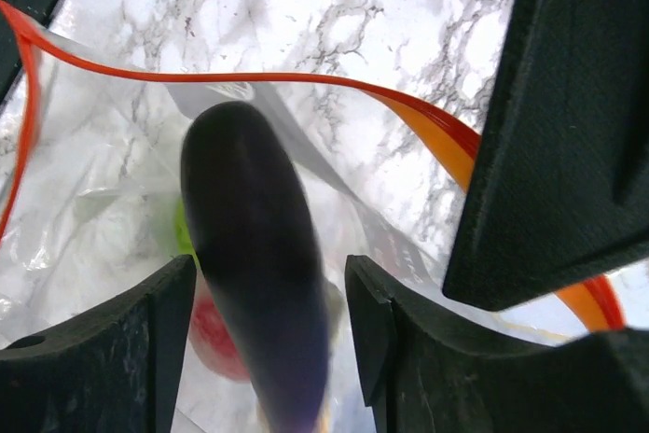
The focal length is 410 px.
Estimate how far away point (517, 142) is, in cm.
6.8
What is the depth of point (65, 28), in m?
0.264
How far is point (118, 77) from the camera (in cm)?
27.8
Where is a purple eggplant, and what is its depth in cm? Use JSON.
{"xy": [244, 200], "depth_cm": 13.6}
